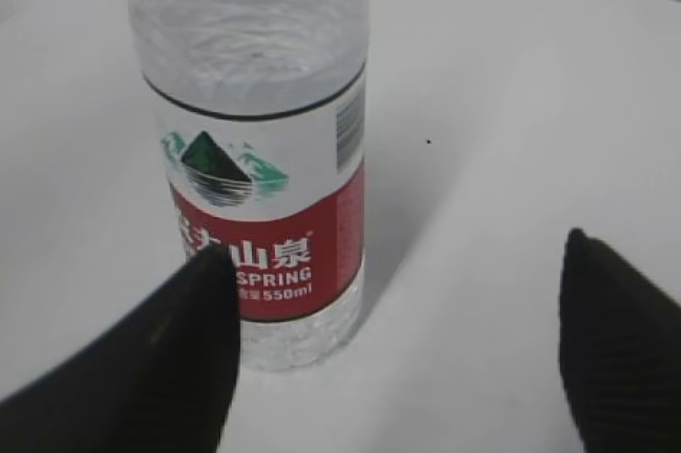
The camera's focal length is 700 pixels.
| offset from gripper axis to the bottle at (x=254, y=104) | Left 1.4 inches and up 0.3 inches |
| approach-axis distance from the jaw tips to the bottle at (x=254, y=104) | 2.5 inches |
